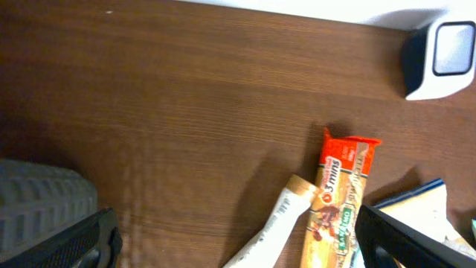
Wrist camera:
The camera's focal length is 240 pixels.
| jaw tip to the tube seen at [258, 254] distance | 31.9 cm |
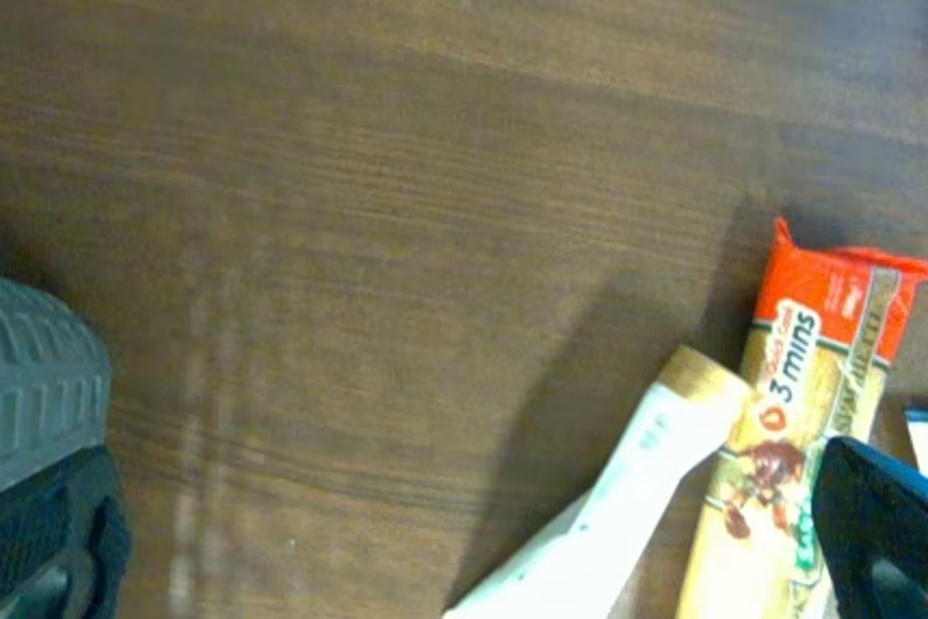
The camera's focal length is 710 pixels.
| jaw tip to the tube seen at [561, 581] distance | 35.5 cm |
